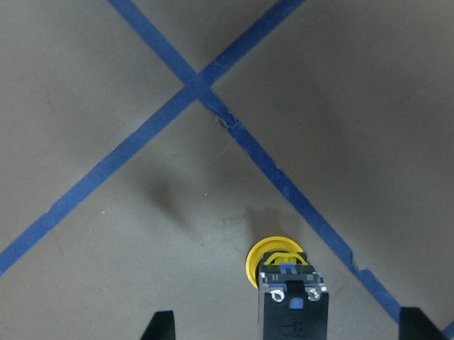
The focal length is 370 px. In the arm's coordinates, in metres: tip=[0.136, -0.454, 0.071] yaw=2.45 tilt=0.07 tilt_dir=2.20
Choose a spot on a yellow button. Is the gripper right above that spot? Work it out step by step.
Yellow button: pixel (291, 311)
Spot straight below the gripper: (283, 313)
Offset right in the picture ≈ 0.004 m
Offset up in the picture ≈ 0.002 m
Picture right, in the arm's axes = (cos(yaw), sin(yaw)) = (cos(2.45), sin(2.45)) = (-0.770, 0.638)
Picture up, in the arm's axes = (-sin(yaw), cos(yaw)) = (-0.638, -0.770)
Move = offset right · picture right + offset up · picture up = 0.004 · (-0.770, 0.638) + 0.002 · (-0.638, -0.770) = (-0.004, 0.001) m
New position = tip + move = (0.136, -0.454) + (-0.004, 0.001) = (0.132, -0.453) m
Distance to move = √((-0.004)² + 0.001²) = 0.004 m
Lined up (within 0.02 m)? 0.004 < 0.02, so yes
